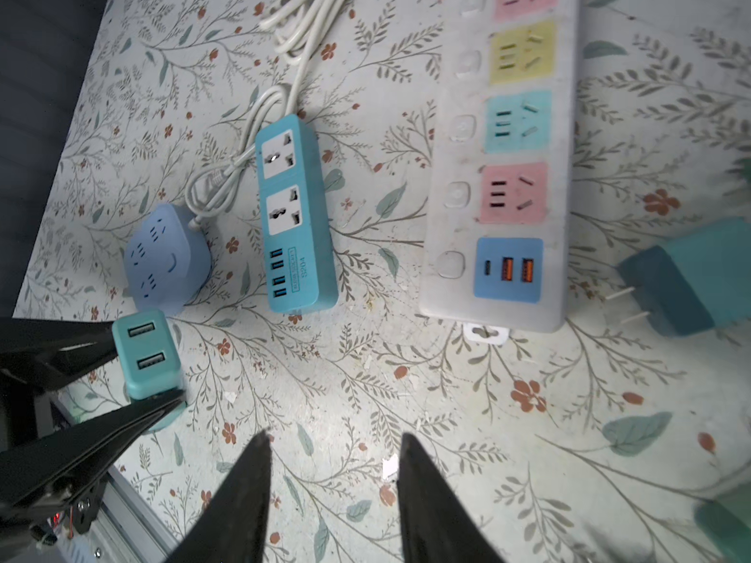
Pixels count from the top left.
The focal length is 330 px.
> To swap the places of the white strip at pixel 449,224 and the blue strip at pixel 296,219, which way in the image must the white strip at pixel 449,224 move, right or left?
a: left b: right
a
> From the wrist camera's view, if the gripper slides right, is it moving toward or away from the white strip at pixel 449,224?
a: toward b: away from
a
